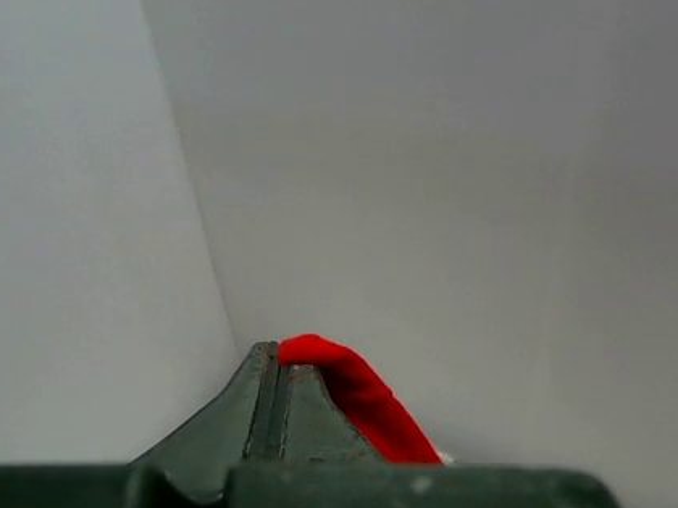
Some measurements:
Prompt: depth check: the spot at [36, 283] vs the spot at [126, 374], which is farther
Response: the spot at [126, 374]

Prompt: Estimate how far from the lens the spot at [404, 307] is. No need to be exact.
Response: 62 centimetres

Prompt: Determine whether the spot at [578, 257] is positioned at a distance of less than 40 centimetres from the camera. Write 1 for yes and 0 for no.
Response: 0

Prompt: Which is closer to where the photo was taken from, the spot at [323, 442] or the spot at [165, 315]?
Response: the spot at [323, 442]

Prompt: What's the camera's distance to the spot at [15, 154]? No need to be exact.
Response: 48 centimetres

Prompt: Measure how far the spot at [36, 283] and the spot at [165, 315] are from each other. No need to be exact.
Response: 17 centimetres

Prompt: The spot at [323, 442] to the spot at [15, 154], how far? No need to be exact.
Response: 48 centimetres

